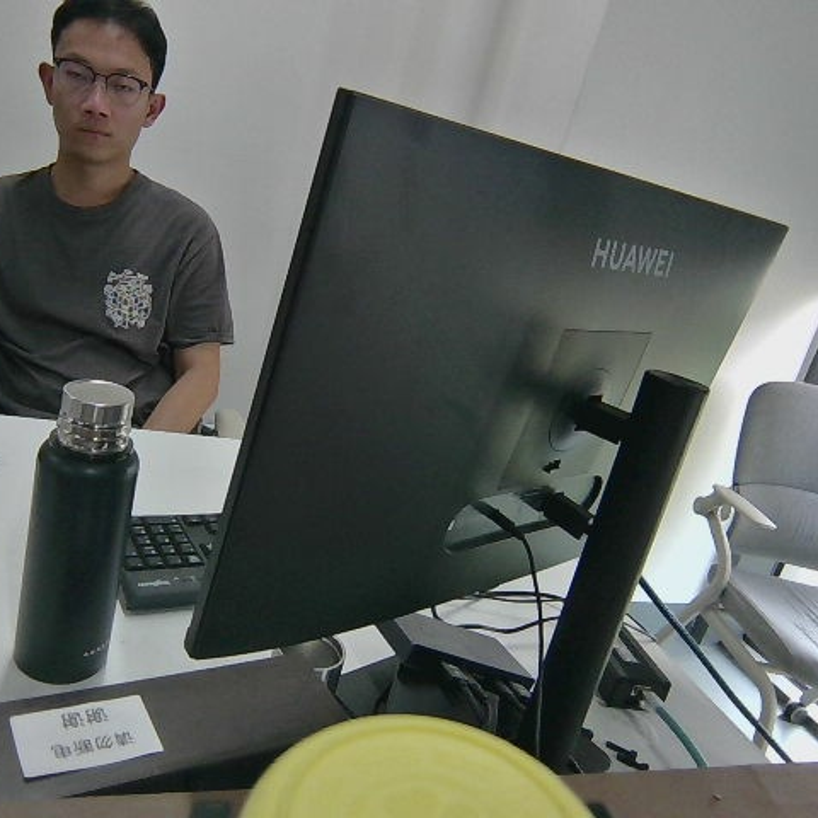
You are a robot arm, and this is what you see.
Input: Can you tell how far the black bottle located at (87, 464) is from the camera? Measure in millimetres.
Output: 539 millimetres
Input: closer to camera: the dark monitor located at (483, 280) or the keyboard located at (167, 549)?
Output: the dark monitor
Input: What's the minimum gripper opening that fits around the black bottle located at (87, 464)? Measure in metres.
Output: 0.066 metres
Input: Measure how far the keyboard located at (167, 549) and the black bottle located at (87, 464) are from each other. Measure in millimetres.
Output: 244 millimetres
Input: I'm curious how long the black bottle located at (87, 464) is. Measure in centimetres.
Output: 23.1 centimetres
